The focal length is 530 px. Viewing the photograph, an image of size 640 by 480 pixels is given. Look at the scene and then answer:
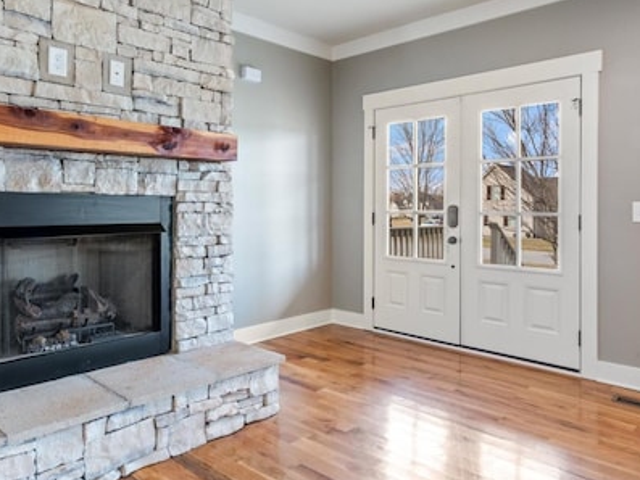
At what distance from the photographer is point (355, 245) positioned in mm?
4959

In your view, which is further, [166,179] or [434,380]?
[434,380]

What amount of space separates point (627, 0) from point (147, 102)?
305 centimetres

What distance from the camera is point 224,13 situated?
3.02 meters

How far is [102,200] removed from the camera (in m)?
2.52

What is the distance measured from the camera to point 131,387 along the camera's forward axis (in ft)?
7.66

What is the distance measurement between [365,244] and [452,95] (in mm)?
1471

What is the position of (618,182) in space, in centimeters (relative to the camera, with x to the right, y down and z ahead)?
(188, -38, 362)

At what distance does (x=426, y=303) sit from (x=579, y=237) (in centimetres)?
126

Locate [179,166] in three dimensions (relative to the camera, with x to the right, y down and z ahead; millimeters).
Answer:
(-787, -411, 2843)

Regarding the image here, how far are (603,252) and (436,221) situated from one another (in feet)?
3.89

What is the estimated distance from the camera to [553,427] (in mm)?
2964

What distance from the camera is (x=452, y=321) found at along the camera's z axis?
4.41m

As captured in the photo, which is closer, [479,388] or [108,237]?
[108,237]

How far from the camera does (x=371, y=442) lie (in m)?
2.67

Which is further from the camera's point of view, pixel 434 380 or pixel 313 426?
pixel 434 380

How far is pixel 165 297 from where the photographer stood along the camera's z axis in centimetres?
284

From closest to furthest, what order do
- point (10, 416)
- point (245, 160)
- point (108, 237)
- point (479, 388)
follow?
point (10, 416) → point (108, 237) → point (479, 388) → point (245, 160)

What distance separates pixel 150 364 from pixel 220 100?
5.05 feet

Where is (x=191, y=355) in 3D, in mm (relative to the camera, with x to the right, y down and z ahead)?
(-716, 632, 2862)

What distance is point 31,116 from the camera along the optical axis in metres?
2.03

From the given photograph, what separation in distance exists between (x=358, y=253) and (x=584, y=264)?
1.82 meters

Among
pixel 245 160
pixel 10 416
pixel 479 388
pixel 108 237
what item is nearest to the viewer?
pixel 10 416
